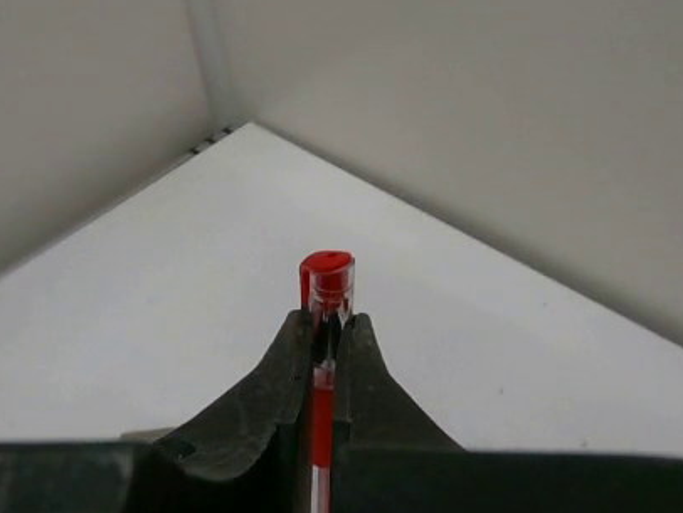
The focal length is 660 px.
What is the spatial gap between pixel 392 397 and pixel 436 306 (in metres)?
0.57

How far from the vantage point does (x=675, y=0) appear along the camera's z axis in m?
0.43

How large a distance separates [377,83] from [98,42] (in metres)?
0.32

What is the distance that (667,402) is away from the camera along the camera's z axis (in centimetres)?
57.0

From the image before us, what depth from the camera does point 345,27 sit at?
0.67 metres

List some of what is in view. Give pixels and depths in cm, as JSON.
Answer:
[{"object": "pen", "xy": [325, 285], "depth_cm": 13.2}]

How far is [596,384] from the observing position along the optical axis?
587 millimetres

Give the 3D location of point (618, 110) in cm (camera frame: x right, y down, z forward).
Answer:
(21.8, -11.6, 51.2)

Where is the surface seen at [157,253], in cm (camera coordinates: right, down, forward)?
(-20.4, -0.4, 73.7)

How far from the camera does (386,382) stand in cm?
10.4

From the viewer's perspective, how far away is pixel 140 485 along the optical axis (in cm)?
3.7

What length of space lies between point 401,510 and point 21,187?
803mm

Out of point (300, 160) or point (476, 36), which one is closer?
point (476, 36)

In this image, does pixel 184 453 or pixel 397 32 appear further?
pixel 397 32

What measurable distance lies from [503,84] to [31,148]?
51.1 cm

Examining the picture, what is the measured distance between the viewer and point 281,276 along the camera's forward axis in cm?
70.1

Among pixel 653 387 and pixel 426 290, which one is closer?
pixel 653 387

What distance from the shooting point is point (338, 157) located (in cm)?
82.2
